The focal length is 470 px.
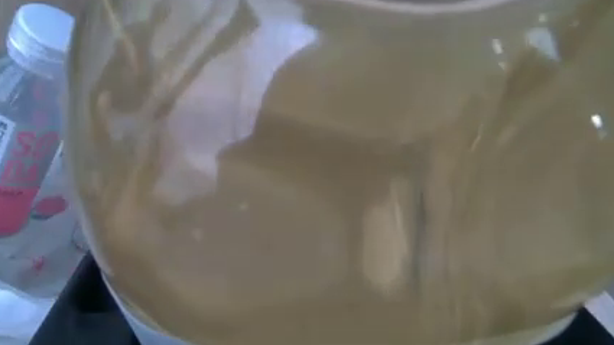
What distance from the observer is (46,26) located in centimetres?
22.6

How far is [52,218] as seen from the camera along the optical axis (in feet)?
1.108

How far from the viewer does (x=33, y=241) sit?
0.324 meters

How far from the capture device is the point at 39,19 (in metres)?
0.226

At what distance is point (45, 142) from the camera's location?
0.262 meters

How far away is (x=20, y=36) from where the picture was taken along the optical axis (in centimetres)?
22.2

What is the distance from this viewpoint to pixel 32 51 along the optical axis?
0.224m

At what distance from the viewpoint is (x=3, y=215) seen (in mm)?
285

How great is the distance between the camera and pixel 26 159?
262mm
